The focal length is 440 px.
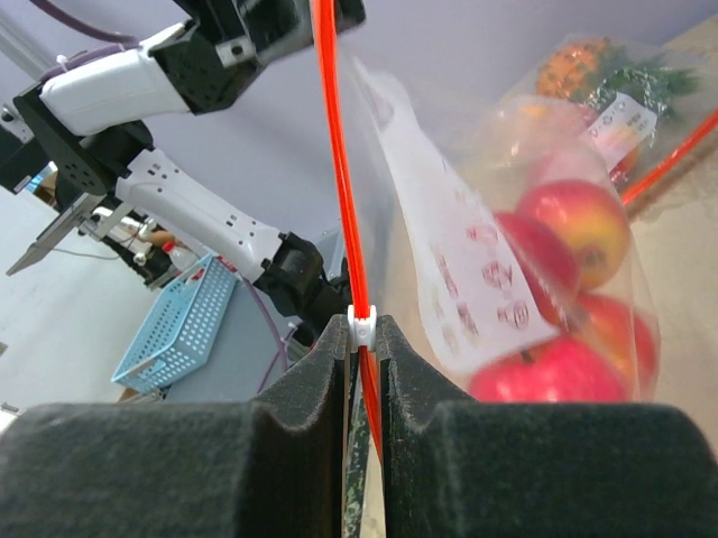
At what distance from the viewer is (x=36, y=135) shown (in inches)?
17.86

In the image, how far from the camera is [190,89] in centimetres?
34.9

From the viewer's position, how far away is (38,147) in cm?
116.7

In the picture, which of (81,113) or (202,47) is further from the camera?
(81,113)

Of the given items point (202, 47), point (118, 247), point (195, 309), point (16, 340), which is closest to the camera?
point (202, 47)

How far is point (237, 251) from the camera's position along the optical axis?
1.783ft

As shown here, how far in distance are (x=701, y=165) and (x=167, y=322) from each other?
1.062 m

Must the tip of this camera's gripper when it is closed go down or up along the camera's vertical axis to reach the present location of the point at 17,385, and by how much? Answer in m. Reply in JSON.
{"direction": "down", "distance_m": 0.576}

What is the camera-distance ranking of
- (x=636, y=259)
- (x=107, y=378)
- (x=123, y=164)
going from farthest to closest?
(x=107, y=378)
(x=123, y=164)
(x=636, y=259)

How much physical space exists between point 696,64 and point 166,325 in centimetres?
108.4

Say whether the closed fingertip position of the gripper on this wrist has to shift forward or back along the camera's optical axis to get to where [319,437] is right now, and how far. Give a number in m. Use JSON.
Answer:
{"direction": "back", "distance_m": 0.106}

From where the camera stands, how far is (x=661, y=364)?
32.9 centimetres

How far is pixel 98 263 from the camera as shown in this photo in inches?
115.57

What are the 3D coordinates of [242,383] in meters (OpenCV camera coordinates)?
(-0.201, 0.177, 0.716)

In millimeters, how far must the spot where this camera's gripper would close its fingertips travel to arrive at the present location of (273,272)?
418

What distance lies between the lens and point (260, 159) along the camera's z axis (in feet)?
2.664

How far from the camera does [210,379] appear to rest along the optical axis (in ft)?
2.637

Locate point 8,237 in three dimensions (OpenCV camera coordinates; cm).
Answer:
(-211.2, -22.4, 256.5)

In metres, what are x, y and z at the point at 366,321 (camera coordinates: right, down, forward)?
(0.000, 0.014, 0.132)

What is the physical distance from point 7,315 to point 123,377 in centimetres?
216.1

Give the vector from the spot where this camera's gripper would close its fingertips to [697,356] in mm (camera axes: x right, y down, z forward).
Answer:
(242, 44, 166)

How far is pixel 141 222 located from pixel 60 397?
4.934 ft

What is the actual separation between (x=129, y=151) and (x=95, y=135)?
0.120 feet

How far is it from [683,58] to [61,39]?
0.874 m

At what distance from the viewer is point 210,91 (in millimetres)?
341

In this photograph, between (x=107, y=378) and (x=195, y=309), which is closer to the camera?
(x=195, y=309)

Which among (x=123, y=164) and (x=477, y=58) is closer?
(x=123, y=164)
